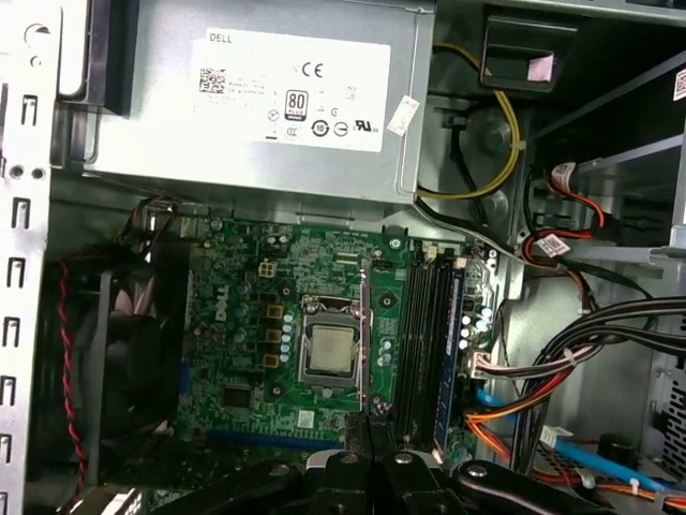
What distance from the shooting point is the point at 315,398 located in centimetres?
31.9

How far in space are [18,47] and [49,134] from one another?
0.107ft

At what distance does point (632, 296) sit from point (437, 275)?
0.398 feet

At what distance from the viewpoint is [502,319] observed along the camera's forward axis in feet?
1.06

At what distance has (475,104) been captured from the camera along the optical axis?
318mm

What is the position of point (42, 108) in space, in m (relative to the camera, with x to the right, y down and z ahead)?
(-0.110, -0.057, 0.154)

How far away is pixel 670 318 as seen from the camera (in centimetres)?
33.8

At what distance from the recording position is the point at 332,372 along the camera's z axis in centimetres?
31.4

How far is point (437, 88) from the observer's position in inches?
12.07

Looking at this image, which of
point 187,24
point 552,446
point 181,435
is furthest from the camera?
point 181,435

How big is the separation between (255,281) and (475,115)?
20.7cm

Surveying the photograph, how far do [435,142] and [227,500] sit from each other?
0.29 meters

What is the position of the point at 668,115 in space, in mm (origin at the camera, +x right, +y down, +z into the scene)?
(146, -66, 187)

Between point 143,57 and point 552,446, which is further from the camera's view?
point 552,446

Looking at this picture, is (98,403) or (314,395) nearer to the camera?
(98,403)

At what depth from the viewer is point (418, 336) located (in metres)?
0.31

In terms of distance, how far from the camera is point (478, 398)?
28.8cm

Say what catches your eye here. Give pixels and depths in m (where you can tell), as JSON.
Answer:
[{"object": "processor socket", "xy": [327, 354], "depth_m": 0.312}, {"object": "black fan", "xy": [106, 354]}, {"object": "power supply", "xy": [256, 96], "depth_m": 0.168}]
